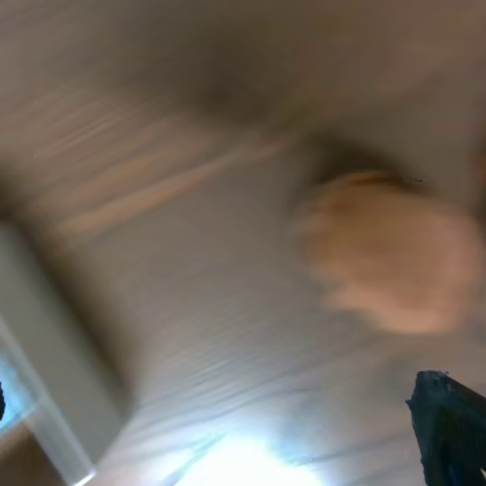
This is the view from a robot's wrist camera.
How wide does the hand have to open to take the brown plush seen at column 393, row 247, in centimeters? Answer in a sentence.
The breadth of the brown plush seen at column 393, row 247 is about 8.1 centimeters.

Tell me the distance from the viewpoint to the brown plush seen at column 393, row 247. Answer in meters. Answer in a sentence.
The brown plush seen at column 393, row 247 lies at roughly 0.253 meters from the camera.

